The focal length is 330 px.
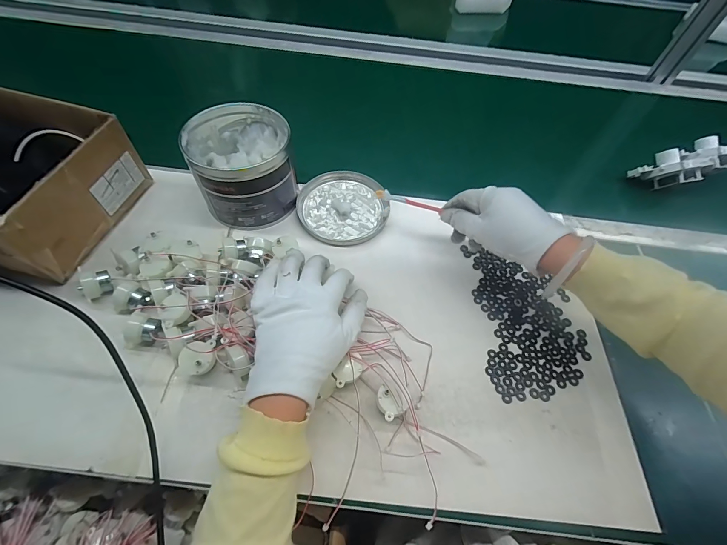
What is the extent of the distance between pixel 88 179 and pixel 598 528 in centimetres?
62.6

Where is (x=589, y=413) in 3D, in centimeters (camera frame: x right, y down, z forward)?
(23.6, 14.7, 34.4)

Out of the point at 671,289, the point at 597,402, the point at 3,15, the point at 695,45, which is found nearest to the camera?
the point at 671,289

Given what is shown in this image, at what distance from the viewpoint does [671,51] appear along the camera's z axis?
681 mm

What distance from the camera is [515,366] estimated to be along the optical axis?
366mm

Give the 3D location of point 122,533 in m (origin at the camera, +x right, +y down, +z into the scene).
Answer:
(-0.258, 0.279, 0.354)

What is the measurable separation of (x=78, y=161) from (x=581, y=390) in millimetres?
602

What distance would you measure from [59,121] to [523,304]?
2.055 feet

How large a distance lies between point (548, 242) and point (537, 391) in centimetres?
16.2

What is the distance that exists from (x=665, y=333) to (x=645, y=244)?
26.8 cm

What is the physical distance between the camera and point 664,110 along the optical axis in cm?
72.8

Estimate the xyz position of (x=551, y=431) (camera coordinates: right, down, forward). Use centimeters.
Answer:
(19.0, 16.0, 33.3)

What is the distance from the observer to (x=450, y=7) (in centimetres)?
93.0

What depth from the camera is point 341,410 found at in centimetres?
33.2

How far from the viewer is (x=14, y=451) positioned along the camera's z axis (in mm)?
294

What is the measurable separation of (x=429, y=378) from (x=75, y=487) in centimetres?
41.2

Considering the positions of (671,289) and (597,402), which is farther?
(597,402)

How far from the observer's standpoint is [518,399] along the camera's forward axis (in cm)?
34.7

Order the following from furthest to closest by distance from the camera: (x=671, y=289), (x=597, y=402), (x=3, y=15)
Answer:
1. (x=3, y=15)
2. (x=597, y=402)
3. (x=671, y=289)

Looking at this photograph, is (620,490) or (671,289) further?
(620,490)

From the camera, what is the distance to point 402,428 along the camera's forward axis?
0.325 m

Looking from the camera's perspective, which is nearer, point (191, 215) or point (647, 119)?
point (191, 215)

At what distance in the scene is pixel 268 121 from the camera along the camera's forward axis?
1.466ft
